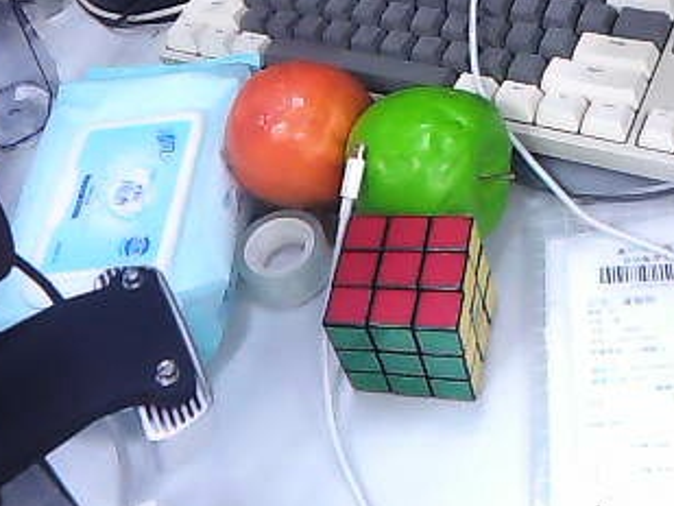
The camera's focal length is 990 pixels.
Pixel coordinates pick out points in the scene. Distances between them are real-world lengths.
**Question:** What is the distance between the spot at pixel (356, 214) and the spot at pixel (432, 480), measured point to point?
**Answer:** 12.1 cm

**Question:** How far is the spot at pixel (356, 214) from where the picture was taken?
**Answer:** 45.4 cm

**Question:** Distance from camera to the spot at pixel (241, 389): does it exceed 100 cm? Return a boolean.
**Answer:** false

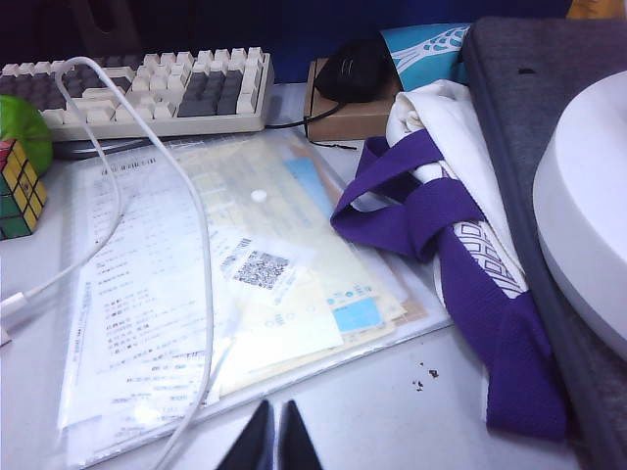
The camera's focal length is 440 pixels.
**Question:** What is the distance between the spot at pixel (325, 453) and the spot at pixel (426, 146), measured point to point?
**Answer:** 20.2 cm

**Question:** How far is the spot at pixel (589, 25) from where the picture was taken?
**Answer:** 37.2 cm

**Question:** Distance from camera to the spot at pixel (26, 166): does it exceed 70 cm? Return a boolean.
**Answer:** false

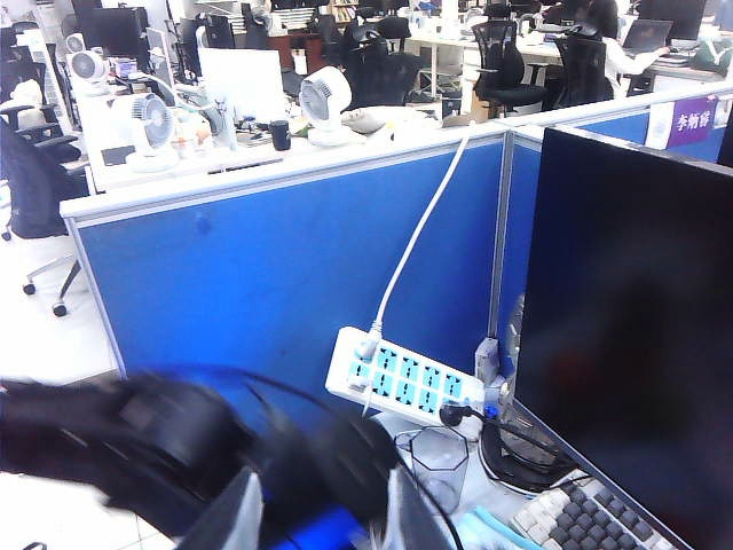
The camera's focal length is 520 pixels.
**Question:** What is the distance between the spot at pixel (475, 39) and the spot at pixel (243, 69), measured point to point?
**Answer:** 243.4 cm

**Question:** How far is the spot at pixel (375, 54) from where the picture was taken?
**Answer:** 363.3 cm

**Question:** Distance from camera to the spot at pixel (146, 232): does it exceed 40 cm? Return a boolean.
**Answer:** true

